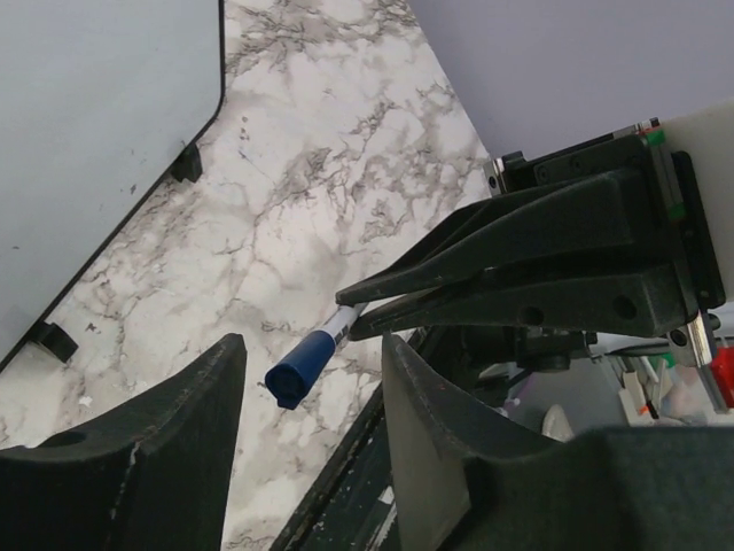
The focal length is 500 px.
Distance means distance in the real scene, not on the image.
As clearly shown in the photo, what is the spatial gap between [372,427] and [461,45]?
546 mm

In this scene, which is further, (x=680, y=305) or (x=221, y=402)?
(x=680, y=305)

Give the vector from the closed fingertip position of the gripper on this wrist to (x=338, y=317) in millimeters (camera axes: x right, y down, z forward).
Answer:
(5, -4, 50)

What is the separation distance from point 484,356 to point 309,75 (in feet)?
1.18

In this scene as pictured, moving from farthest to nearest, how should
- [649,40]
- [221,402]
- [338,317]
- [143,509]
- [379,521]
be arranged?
[649,40]
[379,521]
[338,317]
[221,402]
[143,509]

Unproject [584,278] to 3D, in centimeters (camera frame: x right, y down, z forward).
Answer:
(7.0, 0.1, 16.4)

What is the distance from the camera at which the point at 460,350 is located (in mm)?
576

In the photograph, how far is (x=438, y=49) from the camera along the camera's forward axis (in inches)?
28.75

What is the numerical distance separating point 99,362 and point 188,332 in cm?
6.5

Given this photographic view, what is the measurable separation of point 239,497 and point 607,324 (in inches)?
11.76

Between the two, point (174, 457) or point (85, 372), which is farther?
point (85, 372)

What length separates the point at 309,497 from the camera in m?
0.40

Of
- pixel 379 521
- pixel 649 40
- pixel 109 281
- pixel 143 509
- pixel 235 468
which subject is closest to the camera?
pixel 143 509

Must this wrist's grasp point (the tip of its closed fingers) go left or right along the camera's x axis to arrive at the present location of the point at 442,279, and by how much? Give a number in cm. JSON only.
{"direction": "right", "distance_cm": 4.5}

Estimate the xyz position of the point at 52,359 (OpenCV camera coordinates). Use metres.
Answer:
(-0.193, 0.052, 0.290)

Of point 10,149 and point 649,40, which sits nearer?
point 10,149

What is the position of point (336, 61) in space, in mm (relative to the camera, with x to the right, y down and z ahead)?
(-34, -235, 546)

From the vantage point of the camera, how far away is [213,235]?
39.0 cm

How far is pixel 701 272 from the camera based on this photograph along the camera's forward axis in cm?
15.7

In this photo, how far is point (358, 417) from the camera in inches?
18.05

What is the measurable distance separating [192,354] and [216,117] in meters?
0.18

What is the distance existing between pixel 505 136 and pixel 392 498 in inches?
21.43

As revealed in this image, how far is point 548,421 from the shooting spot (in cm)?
67.9

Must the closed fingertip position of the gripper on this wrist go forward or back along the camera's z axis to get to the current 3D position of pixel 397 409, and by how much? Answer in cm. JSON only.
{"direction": "back", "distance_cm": 4.5}

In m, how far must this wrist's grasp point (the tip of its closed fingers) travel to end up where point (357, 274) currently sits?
0.35

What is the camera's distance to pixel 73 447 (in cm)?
6.2

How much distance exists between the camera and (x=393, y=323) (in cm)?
20.6
